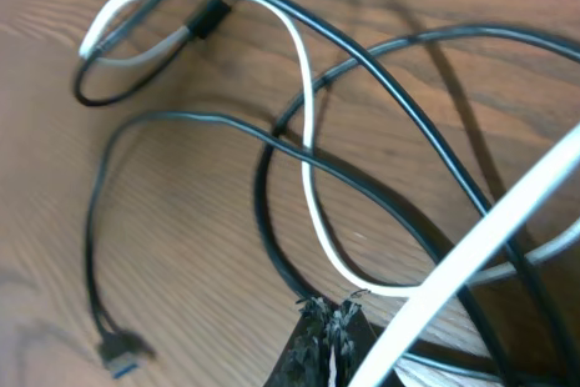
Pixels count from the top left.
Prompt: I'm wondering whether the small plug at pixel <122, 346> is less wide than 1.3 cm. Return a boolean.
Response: false

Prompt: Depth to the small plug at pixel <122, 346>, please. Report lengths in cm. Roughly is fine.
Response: About 22 cm from the camera.

